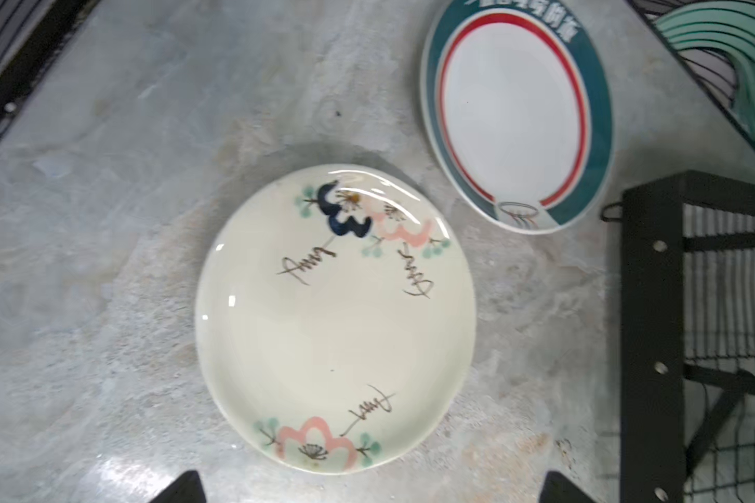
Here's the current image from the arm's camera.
With the gripper as reference, the teal-rimmed white plate seen at (515, 99) sits to the right.
Projected onto the approach axis, the distance from the fingertips to the teal-rimmed white plate seen at (515, 99) comes to 290 millimetres.
Seen from the hand camera, aiming at the teal-rimmed white plate seen at (515, 99) calls for a shift up.
